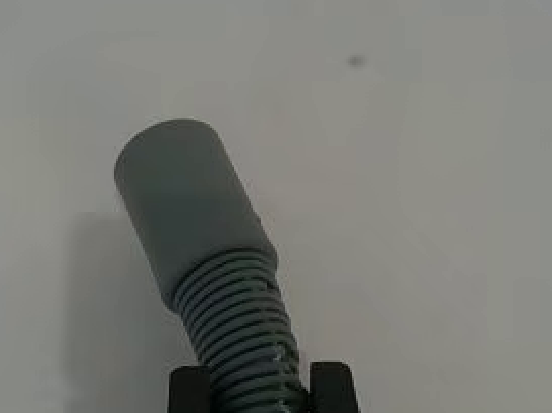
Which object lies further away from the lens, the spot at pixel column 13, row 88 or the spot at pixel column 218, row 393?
It's the spot at pixel column 13, row 88.
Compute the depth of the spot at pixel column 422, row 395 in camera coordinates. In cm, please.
17.6 centimetres from the camera.
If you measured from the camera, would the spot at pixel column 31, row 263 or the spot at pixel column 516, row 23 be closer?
That would be the spot at pixel column 31, row 263.
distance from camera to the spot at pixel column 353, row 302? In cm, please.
Approximately 18.7 centimetres.
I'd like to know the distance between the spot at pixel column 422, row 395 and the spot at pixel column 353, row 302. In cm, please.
That's roughly 2.7 centimetres.
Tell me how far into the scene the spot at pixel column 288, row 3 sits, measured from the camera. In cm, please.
23.4 centimetres, roughly.
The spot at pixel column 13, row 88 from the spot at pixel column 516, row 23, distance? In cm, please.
They're about 13.9 centimetres apart.
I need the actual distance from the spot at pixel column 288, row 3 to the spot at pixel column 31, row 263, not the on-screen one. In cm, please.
10.4 centimetres
